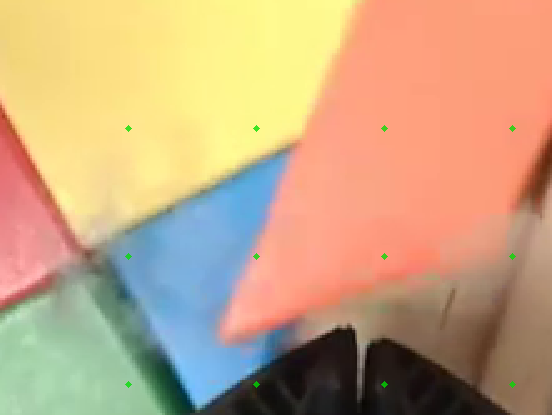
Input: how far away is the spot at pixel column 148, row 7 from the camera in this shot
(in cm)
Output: 11.8
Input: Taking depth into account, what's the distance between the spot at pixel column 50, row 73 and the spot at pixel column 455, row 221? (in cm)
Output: 5.3
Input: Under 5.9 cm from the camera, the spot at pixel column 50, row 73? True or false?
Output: false
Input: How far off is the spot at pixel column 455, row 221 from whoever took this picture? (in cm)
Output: 11.2
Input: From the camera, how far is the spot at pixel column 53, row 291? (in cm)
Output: 12.7
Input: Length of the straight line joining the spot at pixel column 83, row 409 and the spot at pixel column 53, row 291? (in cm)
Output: 1.6
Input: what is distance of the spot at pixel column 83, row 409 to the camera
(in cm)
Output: 12.8
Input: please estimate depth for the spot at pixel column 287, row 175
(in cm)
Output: 11.8
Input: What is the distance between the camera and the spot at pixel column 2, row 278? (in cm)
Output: 12.7
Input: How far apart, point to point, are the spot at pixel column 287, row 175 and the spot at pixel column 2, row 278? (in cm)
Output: 3.9
